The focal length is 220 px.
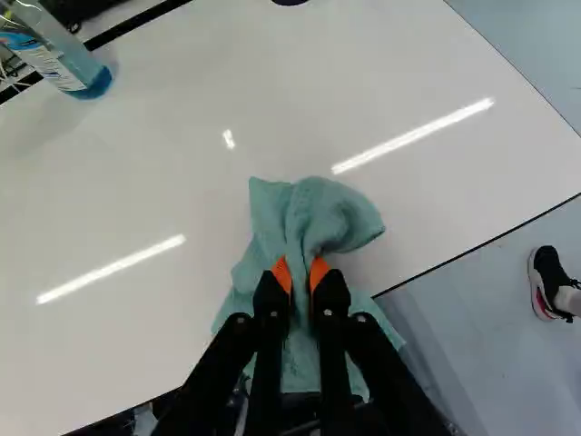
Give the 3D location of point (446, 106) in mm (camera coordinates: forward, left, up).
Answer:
(281, -193, 155)

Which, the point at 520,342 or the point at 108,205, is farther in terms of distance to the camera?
the point at 520,342

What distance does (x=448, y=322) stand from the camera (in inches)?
35.03

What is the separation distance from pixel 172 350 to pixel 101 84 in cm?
43.2

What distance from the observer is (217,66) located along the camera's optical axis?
1.129 feet

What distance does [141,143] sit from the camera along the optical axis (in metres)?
0.321

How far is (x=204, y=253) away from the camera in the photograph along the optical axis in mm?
264

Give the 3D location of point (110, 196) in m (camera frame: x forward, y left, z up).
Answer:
(0.301, 0.265, 0.040)

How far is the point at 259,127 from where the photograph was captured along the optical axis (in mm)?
304

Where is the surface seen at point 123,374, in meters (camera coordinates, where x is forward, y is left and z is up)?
(0.235, 0.196, -0.167)

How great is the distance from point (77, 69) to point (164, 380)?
0.454 metres

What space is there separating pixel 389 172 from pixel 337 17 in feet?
0.930

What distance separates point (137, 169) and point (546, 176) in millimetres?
526

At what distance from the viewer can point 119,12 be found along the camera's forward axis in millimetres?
408

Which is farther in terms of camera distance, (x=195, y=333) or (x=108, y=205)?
(x=108, y=205)

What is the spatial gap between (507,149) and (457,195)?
91 mm

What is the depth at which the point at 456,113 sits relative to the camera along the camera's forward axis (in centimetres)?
27.6

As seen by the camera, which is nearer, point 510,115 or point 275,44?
point 510,115

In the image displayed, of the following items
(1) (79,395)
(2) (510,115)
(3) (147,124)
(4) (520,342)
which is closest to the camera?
(1) (79,395)

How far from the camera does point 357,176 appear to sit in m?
0.269

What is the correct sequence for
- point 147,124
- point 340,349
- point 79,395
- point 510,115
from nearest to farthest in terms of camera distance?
point 340,349 < point 79,395 < point 510,115 < point 147,124

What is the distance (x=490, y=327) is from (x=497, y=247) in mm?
341

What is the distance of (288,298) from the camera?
0.435 ft
